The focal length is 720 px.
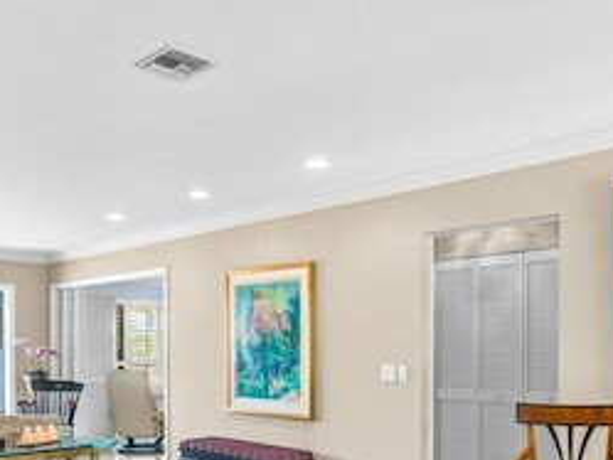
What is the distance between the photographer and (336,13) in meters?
2.66

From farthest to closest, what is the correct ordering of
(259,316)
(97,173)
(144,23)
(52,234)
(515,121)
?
1. (52,234)
2. (259,316)
3. (97,173)
4. (515,121)
5. (144,23)

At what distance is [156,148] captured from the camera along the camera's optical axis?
4311 millimetres

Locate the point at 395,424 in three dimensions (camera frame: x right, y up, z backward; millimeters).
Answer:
(620, -1379, -4917)

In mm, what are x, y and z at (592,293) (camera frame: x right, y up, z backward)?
(1578, -376, -4043)

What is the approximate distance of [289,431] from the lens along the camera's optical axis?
558 cm

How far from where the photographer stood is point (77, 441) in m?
4.23

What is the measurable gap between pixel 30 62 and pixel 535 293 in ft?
13.4

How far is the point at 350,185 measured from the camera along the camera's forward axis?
5325mm

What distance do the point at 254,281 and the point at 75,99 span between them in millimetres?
2819

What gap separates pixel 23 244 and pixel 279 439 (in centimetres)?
416

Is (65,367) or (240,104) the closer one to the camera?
(240,104)

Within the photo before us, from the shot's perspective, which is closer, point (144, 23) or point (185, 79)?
point (144, 23)

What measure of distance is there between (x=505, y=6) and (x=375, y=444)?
3.31 metres

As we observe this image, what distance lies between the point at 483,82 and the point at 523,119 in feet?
2.09

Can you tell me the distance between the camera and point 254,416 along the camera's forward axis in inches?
232

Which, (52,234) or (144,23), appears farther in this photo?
(52,234)

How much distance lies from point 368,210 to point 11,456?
116 inches

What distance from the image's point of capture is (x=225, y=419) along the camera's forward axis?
20.2 feet

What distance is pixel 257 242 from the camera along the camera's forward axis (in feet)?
19.9

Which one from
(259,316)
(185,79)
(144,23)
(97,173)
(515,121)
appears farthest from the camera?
(259,316)

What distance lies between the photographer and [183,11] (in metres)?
2.61

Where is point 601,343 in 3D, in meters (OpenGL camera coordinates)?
(1.63, -0.64, -3.98)
